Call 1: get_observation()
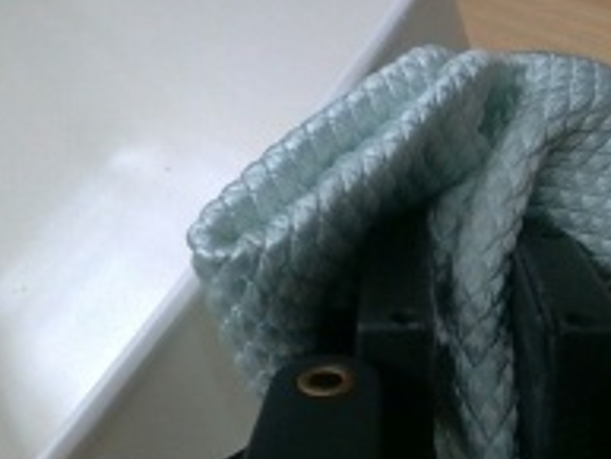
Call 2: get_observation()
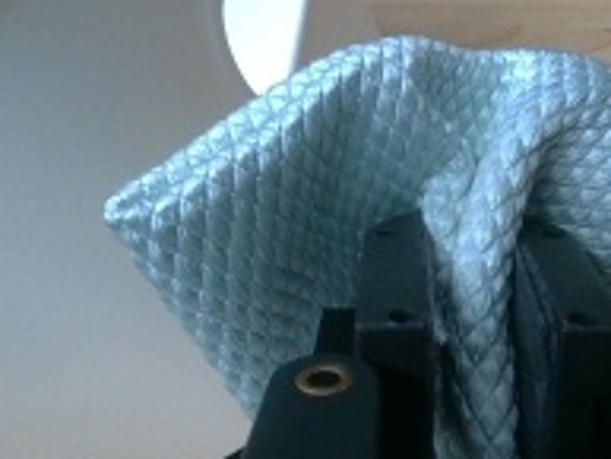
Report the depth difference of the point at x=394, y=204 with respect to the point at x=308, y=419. approx. 36 mm
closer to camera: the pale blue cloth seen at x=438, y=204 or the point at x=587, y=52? the pale blue cloth seen at x=438, y=204
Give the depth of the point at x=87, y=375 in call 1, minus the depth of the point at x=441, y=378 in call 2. 198 mm
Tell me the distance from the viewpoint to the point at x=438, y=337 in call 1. approx. 88 mm
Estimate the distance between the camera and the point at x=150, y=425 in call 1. approx. 97 mm
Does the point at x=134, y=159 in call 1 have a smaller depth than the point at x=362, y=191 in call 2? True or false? false
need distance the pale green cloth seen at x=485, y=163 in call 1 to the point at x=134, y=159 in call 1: approx. 263 mm
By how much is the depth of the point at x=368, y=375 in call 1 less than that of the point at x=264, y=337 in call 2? 25 mm
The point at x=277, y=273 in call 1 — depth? approx. 89 mm
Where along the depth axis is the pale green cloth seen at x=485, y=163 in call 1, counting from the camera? approx. 102 mm
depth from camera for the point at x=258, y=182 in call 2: approx. 92 mm
